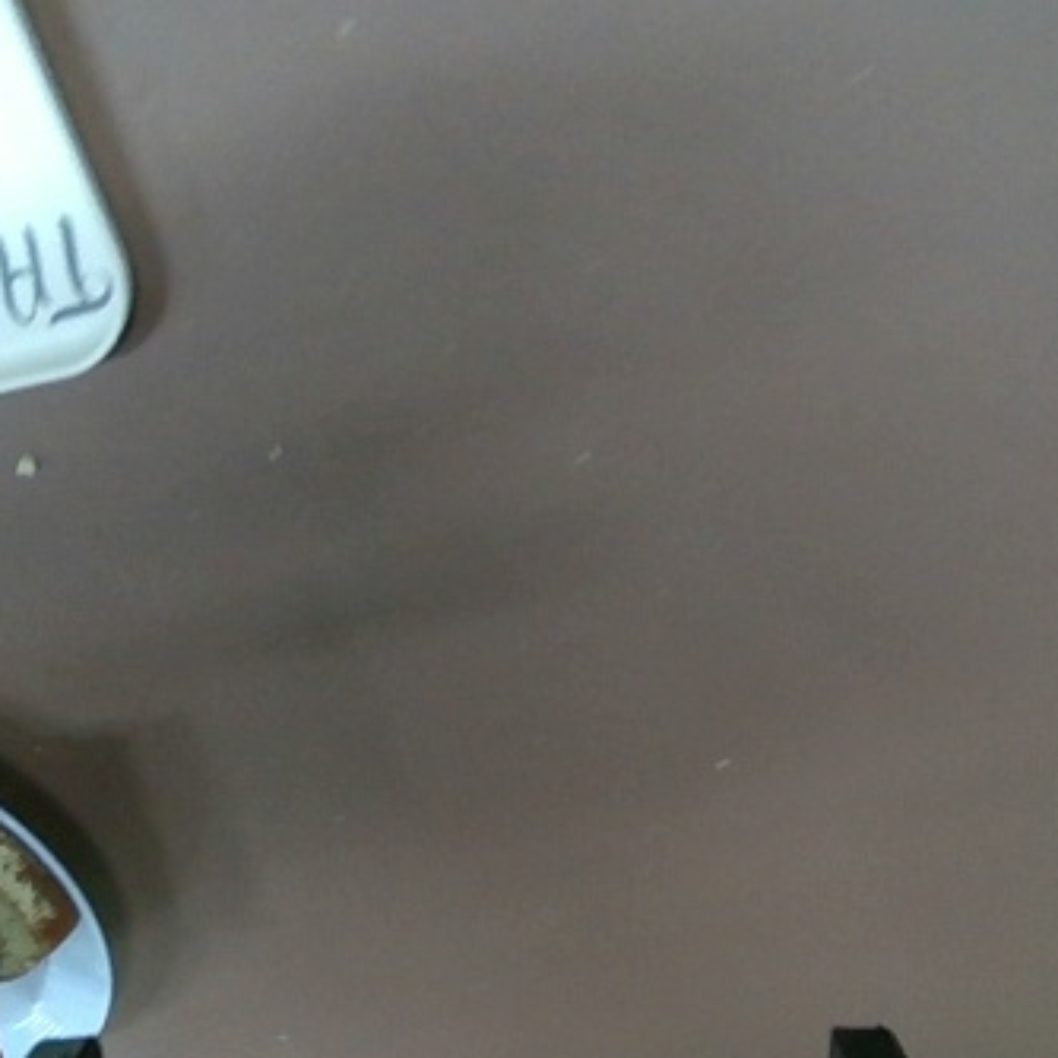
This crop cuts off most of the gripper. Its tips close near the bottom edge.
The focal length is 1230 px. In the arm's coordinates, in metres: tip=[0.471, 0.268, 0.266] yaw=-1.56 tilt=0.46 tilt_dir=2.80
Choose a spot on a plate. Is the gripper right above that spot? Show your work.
Plate: at (58, 996)
Spot straight below the gripper: (652, 361)
Error right in the picture: about -0.250 m
Error up in the picture: about -0.291 m
Picture right, in the arm's axes = (cos(yaw), sin(yaw)) = (cos(-1.56), sin(-1.56)) = (0.011, -1.000)
Picture up, in the arm's axes = (-sin(yaw), cos(yaw)) = (1.000, 0.011)
Move = error right * picture right + error up * picture up = -0.250 * (0.011, -1.000) + (-0.291) * (1.000, 0.011) = (-0.294, 0.247) m
Target = tip + move = (0.471, 0.268) + (-0.294, 0.247) = (0.177, 0.515) m
Distance to move = sqrt((-0.294)^2 + 0.247^2) = 0.384 m
Lined up (within 0.02 m)? 0.384 >= 0.02, so no
